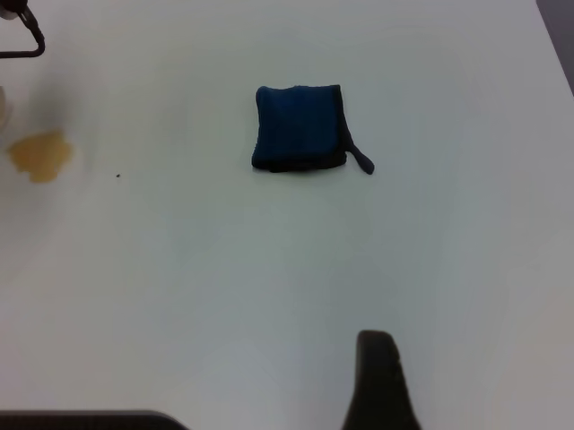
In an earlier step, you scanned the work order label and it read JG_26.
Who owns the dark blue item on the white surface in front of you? Can't tell from the photo
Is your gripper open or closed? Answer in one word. Open
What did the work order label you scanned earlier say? The work order label said JG_26.
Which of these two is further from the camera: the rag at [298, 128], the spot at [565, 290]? The rag at [298, 128]
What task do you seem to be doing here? Handling or folding a cloth
